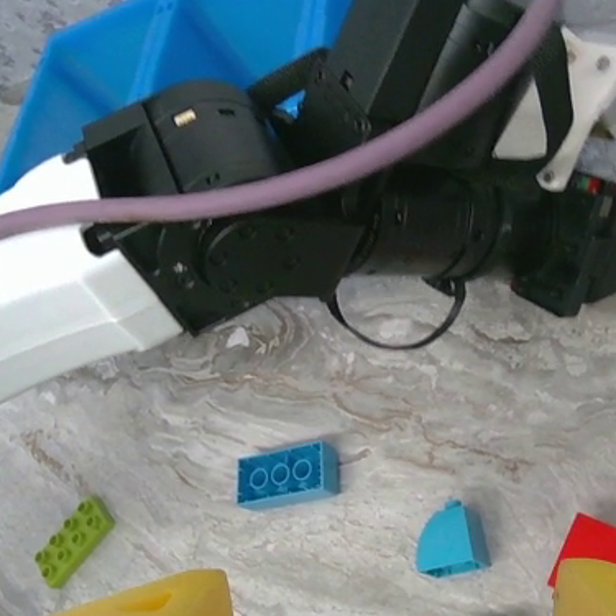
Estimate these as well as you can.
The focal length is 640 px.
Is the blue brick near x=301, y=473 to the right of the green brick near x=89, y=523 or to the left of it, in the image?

Right

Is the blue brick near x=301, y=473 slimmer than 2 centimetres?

No

